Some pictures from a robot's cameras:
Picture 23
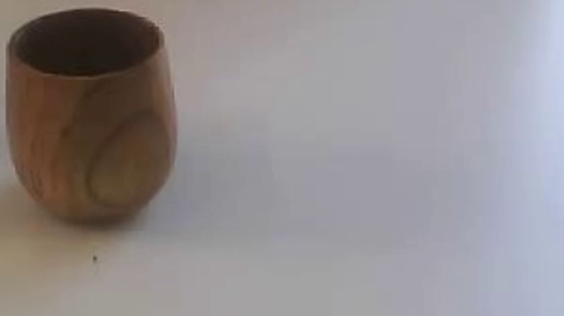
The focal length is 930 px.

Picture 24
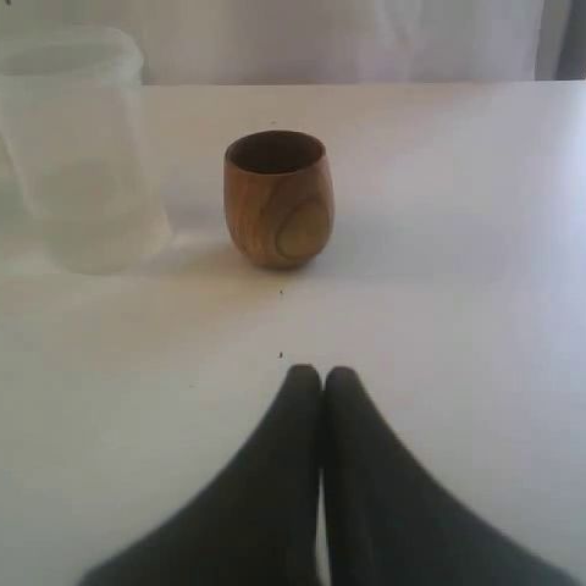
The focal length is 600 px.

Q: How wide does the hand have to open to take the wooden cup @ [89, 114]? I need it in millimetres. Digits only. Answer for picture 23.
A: 79
